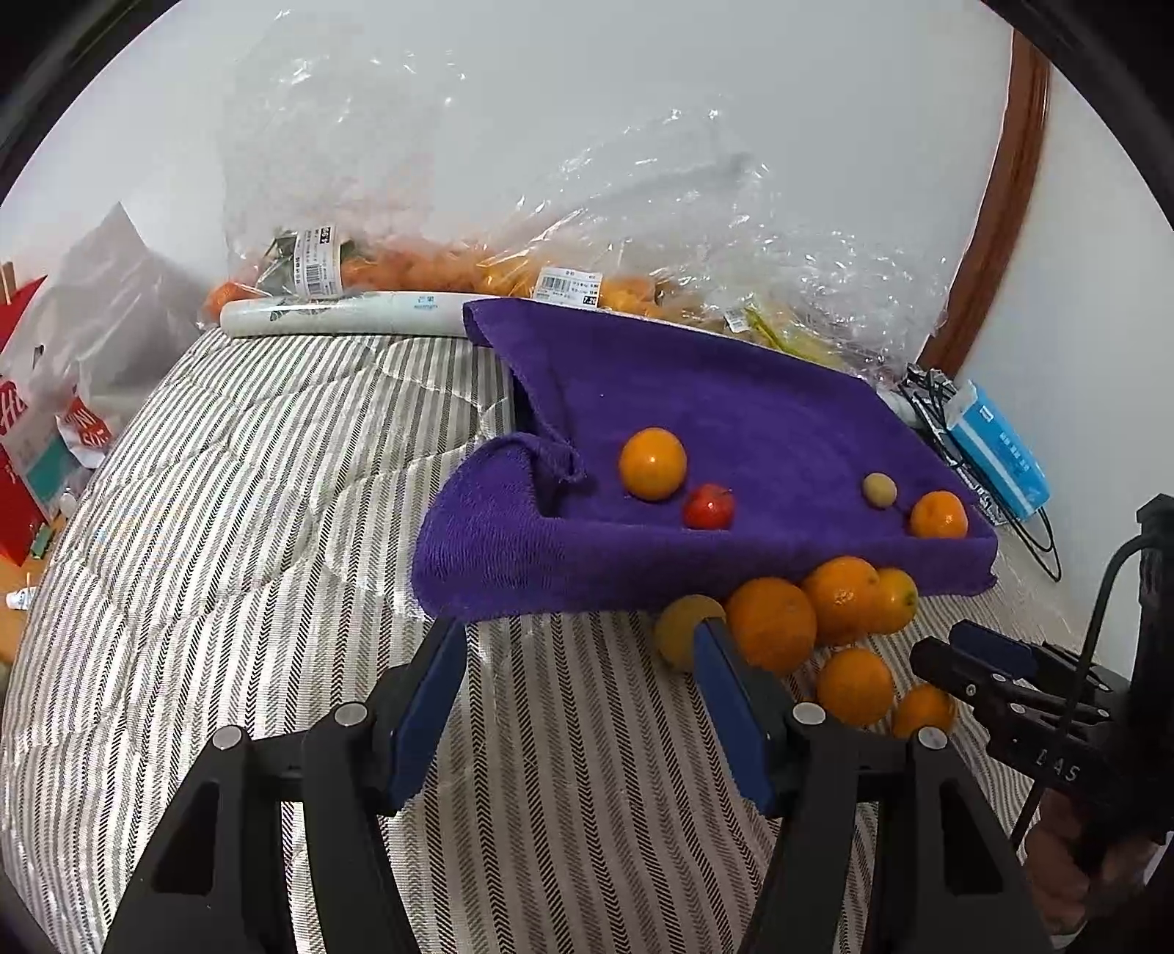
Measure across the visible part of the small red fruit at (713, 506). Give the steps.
Actual size: about 2.4 cm
Opposite edges: (683, 506), (734, 506)
Size in pixels = 734 - 683 = 51 px
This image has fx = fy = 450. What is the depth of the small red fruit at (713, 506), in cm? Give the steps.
Distance = focal length * actual size / size in pixels = 450 * 2.4 / 51 = 21.2 cm
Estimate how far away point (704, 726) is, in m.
0.146
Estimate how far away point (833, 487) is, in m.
0.267
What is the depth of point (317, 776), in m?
0.054
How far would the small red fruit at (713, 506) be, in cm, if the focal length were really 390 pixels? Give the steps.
Distance = focal length * actual size / size in pixels = 390 * 2.4 / 51 = 18.4 cm
